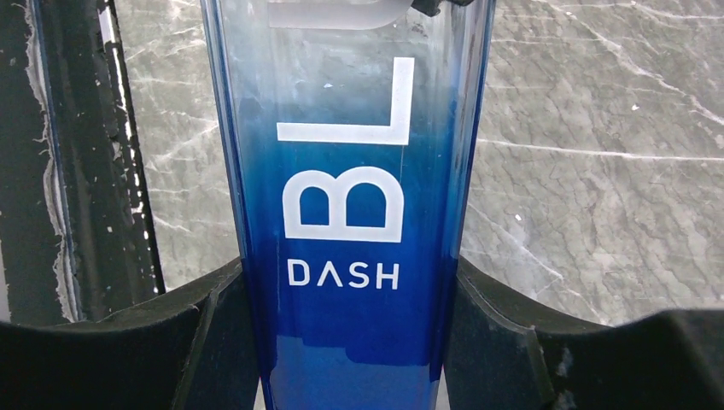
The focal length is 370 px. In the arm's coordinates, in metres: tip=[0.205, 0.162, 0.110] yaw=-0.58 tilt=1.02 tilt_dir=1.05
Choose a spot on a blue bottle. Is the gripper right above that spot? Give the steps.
Blue bottle: pixel (350, 213)
Where the gripper would land: (354, 249)
Error right in the image ≈ 0.008 m
Error up in the image ≈ 0.008 m
Image right, in the arm's axes = (cos(yaw), sin(yaw)) = (cos(-0.58), sin(-0.58)) = (0.836, -0.548)
Image up, in the arm's axes = (-sin(yaw), cos(yaw)) = (0.548, 0.836)
Move = error right × image right + error up × image up = 0.008 × (0.836, -0.548) + 0.008 × (0.548, 0.836) = (0.011, 0.002) m
New position = tip + move = (0.205, 0.162) + (0.011, 0.002) = (0.216, 0.164) m
Length of the move = √(0.011² + 0.002²) = 0.011 m
Lined up (within 0.02 m)? 0.011 < 0.02, so yes
